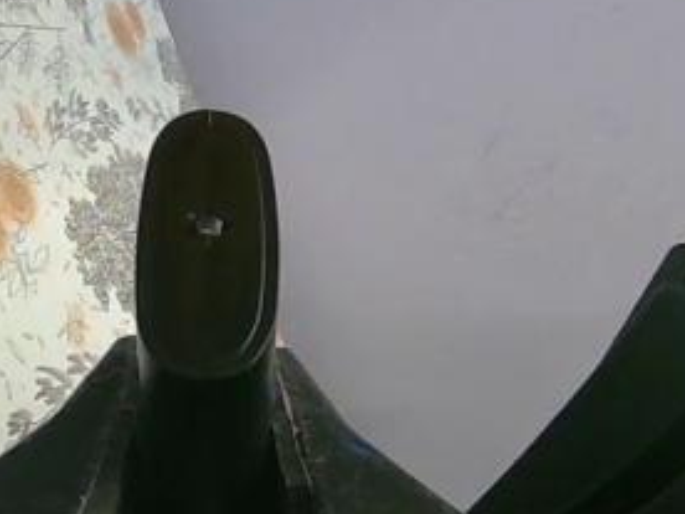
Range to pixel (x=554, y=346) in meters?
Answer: 0.764 m
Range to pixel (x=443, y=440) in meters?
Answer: 0.786 m
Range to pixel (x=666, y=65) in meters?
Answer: 0.727 m
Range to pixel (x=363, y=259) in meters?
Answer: 0.778 m
